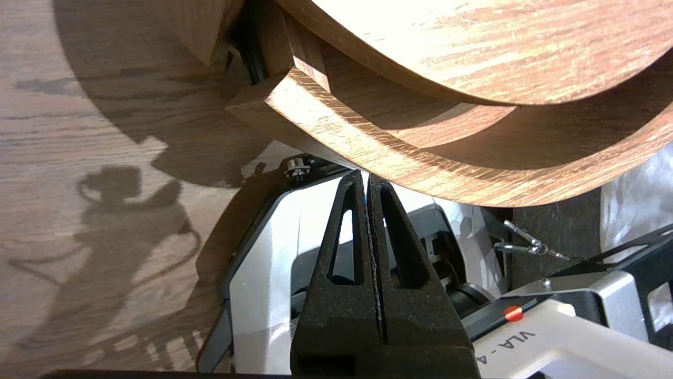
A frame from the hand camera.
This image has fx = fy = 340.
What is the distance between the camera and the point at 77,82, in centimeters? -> 61.0 cm.
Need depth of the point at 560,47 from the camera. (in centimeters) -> 16.0 cm.
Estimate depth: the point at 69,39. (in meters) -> 0.600 m.
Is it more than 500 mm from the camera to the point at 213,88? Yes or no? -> Yes.
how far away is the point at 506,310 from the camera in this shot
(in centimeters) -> 36.7 cm.
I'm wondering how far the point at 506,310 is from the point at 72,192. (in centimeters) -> 73.1 cm.
